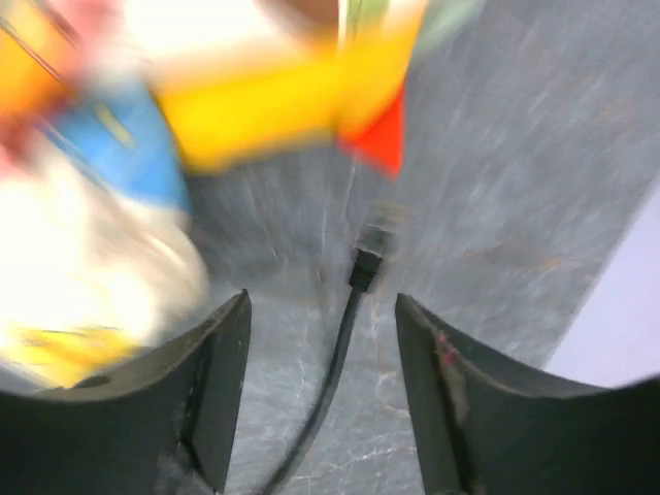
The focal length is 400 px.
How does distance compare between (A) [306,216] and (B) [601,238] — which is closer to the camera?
(A) [306,216]

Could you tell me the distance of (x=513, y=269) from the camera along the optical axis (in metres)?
0.237

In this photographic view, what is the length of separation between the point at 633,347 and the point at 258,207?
0.270 meters

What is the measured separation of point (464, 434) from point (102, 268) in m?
0.099

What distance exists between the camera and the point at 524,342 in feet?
0.854

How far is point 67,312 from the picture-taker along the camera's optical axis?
11.2 cm

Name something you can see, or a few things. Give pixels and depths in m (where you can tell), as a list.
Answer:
- thin black cable (330, 383)
- small black plug (363, 270): 0.197 m

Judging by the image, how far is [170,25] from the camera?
108 millimetres

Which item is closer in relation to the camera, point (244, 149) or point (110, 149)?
point (110, 149)

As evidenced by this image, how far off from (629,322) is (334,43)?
282mm

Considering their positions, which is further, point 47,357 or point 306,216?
point 306,216

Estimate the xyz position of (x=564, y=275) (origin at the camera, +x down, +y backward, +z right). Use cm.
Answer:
(1.8, -25.8, 15.2)

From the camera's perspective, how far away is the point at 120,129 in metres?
0.115

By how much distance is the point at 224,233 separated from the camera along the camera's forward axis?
0.545 ft

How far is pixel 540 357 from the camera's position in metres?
0.271

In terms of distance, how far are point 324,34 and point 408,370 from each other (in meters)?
0.109

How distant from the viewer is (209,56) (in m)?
0.117

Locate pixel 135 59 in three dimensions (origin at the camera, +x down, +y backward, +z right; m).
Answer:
(-0.052, -0.109, -0.052)
